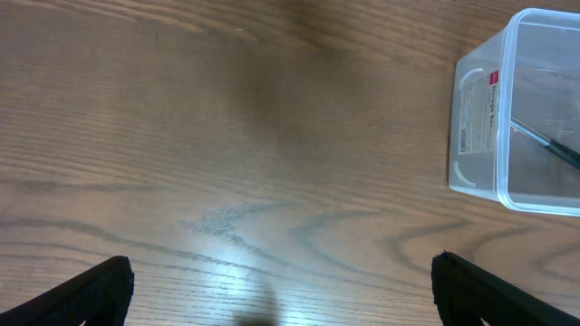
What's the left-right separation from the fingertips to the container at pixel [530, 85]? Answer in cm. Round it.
31 centimeters to the right
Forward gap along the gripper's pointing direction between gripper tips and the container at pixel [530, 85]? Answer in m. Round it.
0.31 meters
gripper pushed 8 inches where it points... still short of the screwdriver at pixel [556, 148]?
yep
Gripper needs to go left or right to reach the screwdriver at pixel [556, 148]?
right
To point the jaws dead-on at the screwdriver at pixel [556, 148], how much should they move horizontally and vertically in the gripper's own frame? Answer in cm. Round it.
34 centimeters to the right, then 8 centimeters down
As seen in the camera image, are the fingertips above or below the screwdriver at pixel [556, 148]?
below
